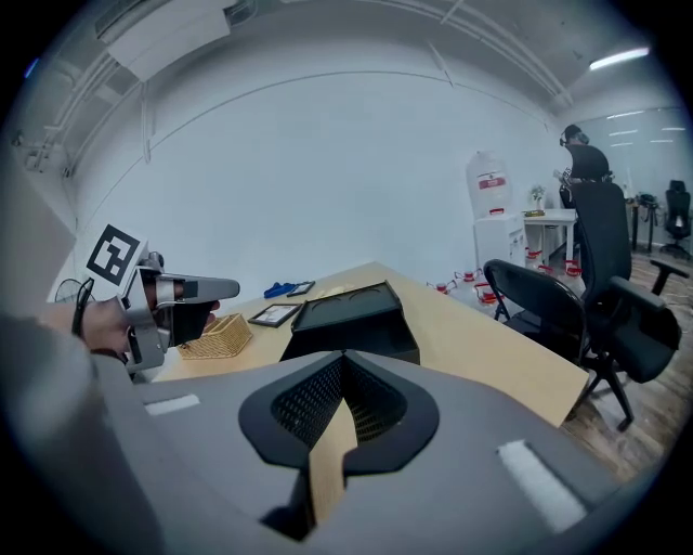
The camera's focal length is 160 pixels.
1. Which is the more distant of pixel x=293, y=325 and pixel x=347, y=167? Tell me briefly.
Pixel x=347, y=167 is more distant.
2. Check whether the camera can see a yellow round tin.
No
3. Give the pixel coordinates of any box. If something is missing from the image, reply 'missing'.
x=351, y=313
